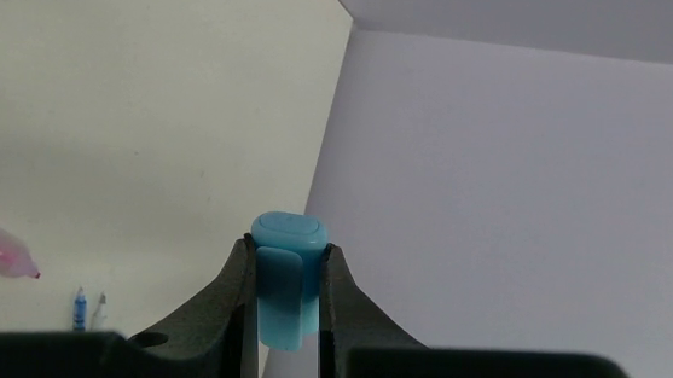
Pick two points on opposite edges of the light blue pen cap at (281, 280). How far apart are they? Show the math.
Real span ≈ 1.4 cm
Edge pixels: (256, 280), (319, 280)
Apparent span = 319 - 256 = 63 px
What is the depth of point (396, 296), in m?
0.776
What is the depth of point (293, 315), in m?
0.088
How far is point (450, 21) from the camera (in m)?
0.693
